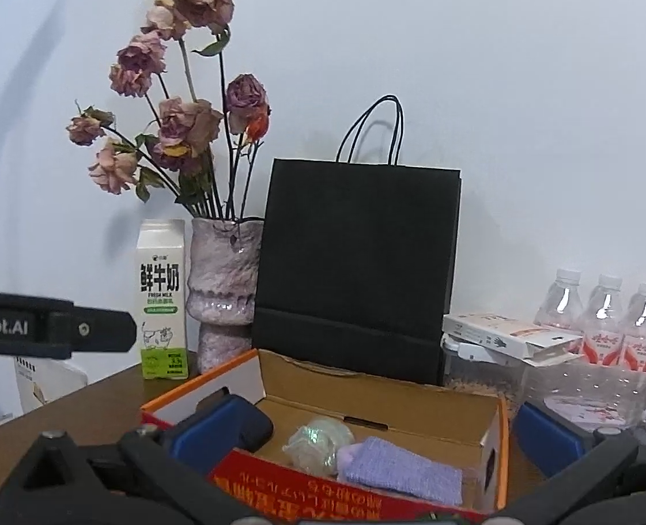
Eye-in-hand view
Measured from the camera, pixel (x=434, y=324) is 19 inches away.
Straight-line distance, pixel (x=434, y=324) to pixel (x=614, y=132): 15 inches.
Seen from the camera, of pixel (x=179, y=323) and pixel (x=467, y=428) the further one is pixel (x=179, y=323).
In the real scene, pixel (x=422, y=269) and pixel (x=484, y=399) are separated by 7 inches, point to point.
The distance from the camera to pixel (x=614, y=132) is 19 inches.
